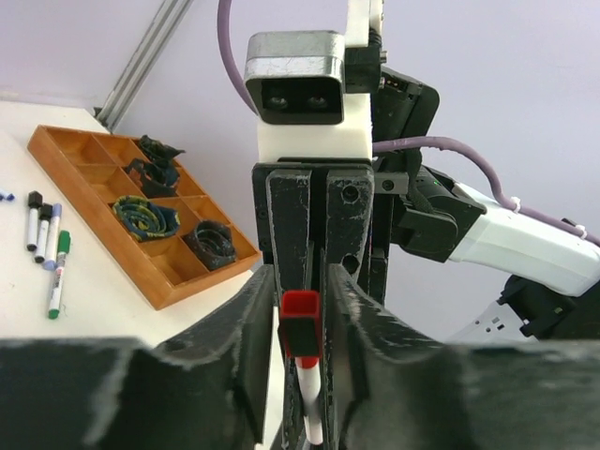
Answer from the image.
### How far is the point at (x=505, y=59) from where the picture was taken? I need it in cm. Answer in JSON.
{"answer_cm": 63.9}

### Where along the depth axis is the point at (x=476, y=241), counting from the camera? I need it in cm. Answer in JSON.
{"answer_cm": 31.0}

### Report the point-to-point distance between the point at (x=476, y=241) and the point at (x=525, y=96). I need it in cm. Answer in JSON.
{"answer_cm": 47.9}

### Find the depth of the point at (x=378, y=301). I need it in cm. Answer in JSON.
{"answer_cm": 21.1}

### Which has more distance from the camera: the point at (x=296, y=320) or the point at (x=525, y=96)? Answer in JSON.
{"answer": "point at (x=525, y=96)"}

### camera to the point at (x=522, y=192) distance pls
I need it in cm. Answer in JSON.
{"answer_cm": 67.8}

### Given 8.9 centimeters, is the point at (x=235, y=434) nearer the camera than that? Answer in JSON.
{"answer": true}

### I need the actual distance from the point at (x=378, y=301) to the point at (x=505, y=59), not the on-screen one. I need it in cm. Answer in JSON.
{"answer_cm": 62.7}

